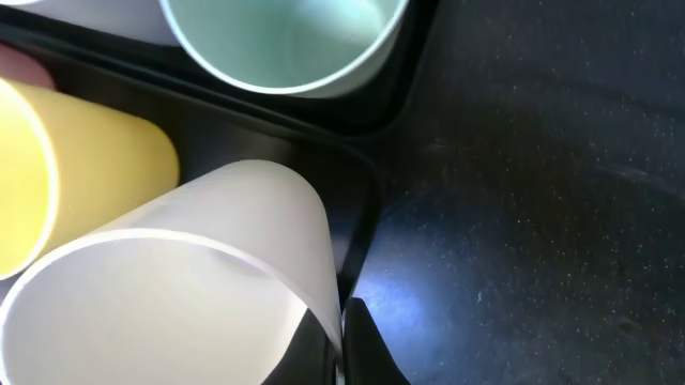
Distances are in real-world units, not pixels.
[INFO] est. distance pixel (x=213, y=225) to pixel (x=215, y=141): 129 millimetres.
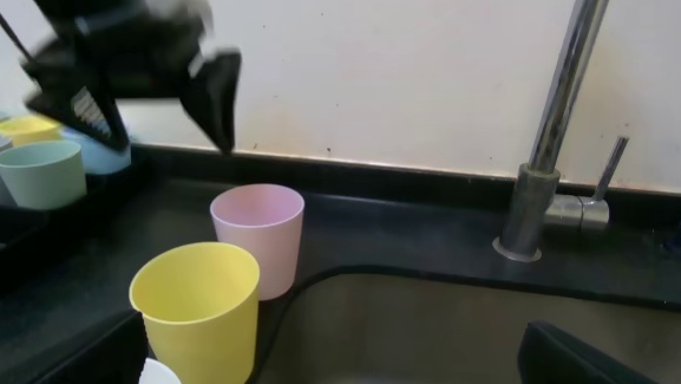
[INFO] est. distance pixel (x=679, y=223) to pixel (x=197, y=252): 540 millimetres.
